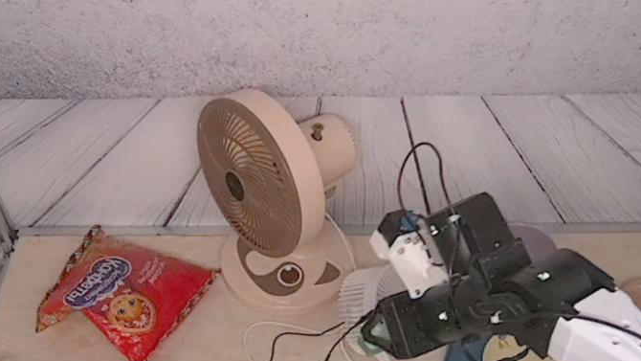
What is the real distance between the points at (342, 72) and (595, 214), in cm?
52.5
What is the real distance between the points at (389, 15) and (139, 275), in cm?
52.1
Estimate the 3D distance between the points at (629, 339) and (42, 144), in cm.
93.6
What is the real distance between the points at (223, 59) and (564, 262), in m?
0.628
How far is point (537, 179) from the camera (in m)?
1.202
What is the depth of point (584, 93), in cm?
107.7
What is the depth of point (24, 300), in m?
1.150
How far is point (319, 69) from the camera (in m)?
1.046
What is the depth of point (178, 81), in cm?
106.1
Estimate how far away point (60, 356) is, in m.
1.076
